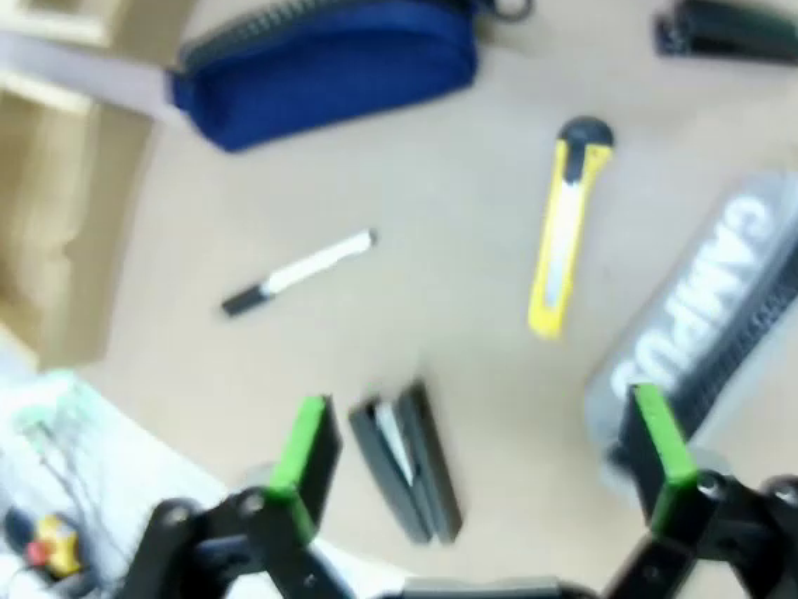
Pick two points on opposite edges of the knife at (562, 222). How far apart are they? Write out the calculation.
Physical size ≈ 14.6 cm
Endpoints: (532, 330), (592, 117)
Apparent size = √((592 - 532)² + (330 - 117)²) = 221 px
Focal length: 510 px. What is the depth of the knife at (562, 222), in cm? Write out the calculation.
Distance = focal length × physical size / apparent size = 510 × 14.6 / 221 = 33.7 cm
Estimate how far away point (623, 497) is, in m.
0.336
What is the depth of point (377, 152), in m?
0.353
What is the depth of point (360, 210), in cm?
35.8
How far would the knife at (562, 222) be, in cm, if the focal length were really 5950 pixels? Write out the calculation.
Distance = focal length × physical size / apparent size = 5950 × 14.6 / 221 = 393.1 cm
